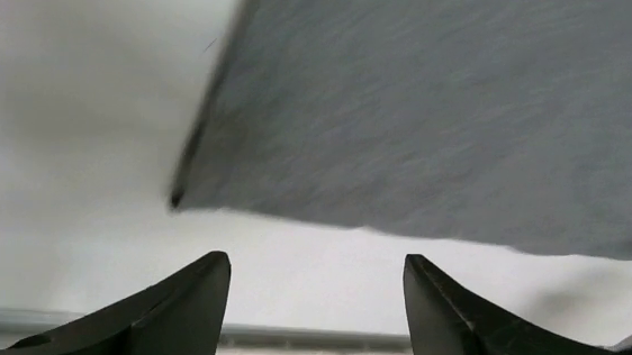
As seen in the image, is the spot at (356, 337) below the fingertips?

Yes.

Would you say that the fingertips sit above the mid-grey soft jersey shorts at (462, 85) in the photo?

No.

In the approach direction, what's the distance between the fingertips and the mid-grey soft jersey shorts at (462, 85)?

4.3 inches.

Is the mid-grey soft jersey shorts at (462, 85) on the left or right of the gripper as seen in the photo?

Right.

